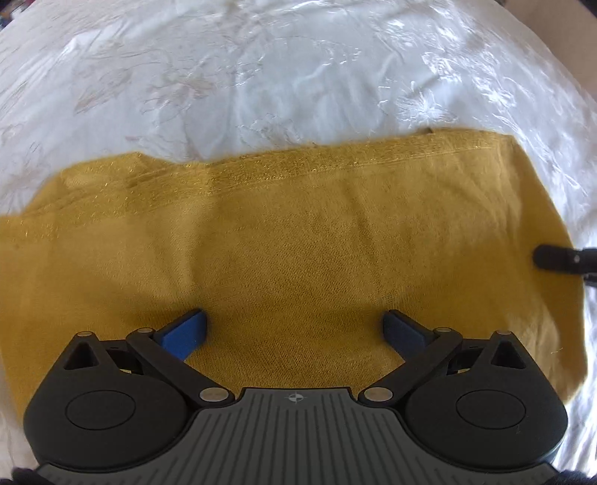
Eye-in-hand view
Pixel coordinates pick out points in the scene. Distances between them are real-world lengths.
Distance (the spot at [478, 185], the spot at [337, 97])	11 centimetres
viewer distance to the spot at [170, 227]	13 centimetres
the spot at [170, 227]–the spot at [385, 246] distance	11 centimetres
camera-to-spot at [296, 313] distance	13 centimetres
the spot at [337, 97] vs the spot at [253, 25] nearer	the spot at [337, 97]
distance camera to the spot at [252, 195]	14 centimetres
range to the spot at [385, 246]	14 centimetres
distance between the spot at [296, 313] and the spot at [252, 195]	6 centimetres
